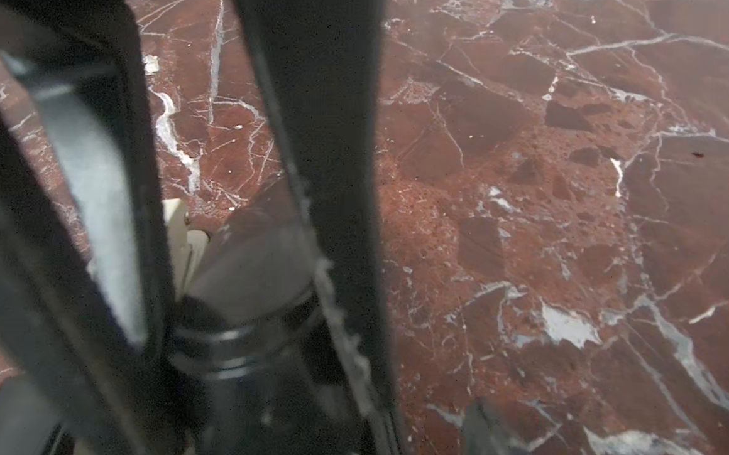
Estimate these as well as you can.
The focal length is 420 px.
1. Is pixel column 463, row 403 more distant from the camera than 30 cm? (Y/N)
N
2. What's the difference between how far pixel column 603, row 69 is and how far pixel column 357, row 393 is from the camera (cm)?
22.3
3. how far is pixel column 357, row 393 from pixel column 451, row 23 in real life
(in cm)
33.7
